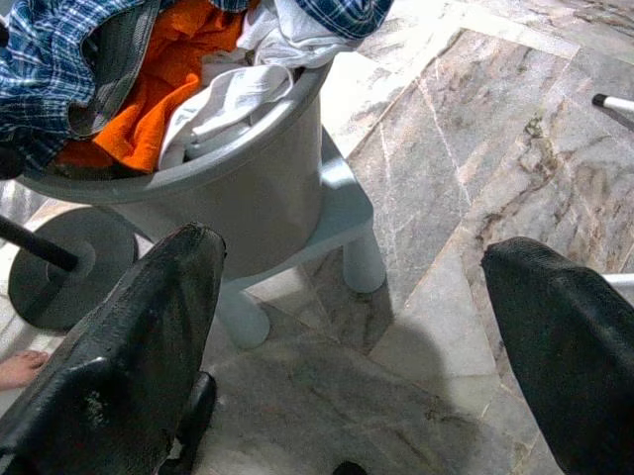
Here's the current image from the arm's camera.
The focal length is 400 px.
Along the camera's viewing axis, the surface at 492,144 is 955 mm out.
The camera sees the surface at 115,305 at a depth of 63 mm.
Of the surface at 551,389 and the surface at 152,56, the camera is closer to the surface at 551,389.
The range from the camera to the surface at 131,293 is 65 mm.
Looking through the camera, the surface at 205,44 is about 331 mm away.
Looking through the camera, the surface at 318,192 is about 556 mm away.
